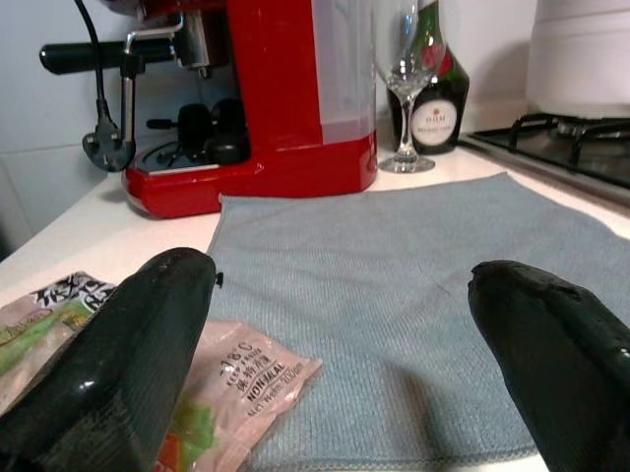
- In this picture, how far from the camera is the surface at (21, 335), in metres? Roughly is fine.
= 0.17
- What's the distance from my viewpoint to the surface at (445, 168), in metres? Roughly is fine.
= 0.45
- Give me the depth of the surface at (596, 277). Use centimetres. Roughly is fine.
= 21
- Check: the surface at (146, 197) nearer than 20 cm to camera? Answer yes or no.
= No
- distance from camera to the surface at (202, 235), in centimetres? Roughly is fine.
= 33
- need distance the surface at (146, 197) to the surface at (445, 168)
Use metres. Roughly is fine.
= 0.32
